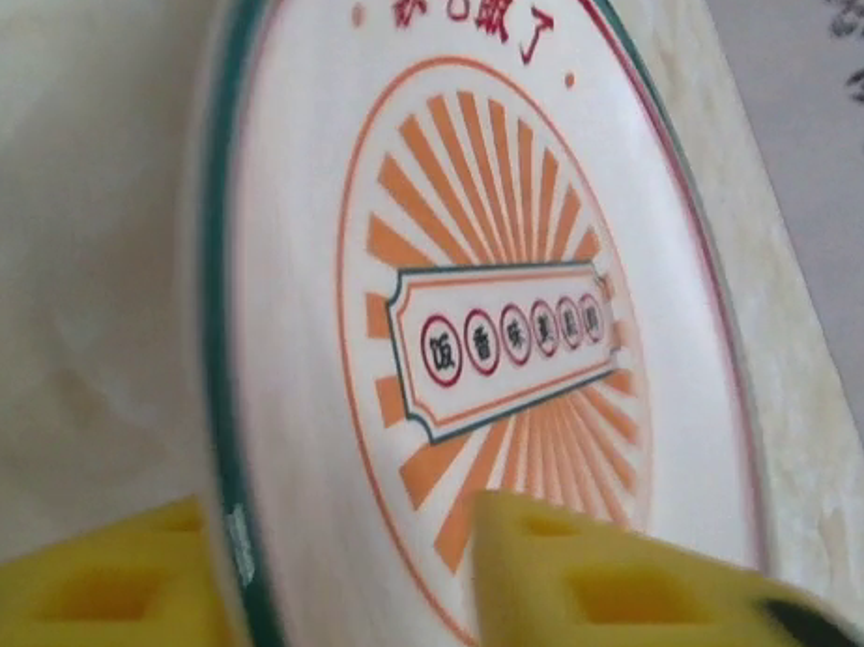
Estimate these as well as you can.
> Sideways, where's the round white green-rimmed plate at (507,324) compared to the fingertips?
3.3 centimeters to the right.
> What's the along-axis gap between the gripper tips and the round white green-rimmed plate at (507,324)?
8.1 centimeters.
